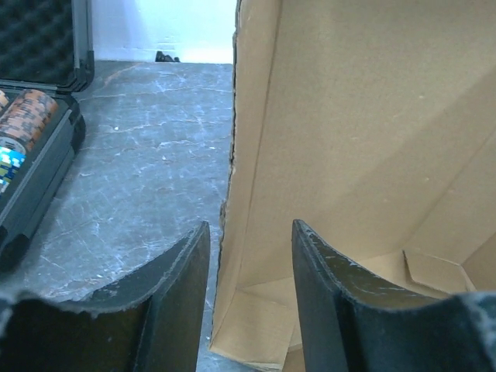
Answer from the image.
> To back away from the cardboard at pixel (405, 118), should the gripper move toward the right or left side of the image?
left
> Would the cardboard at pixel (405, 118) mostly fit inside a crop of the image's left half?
no
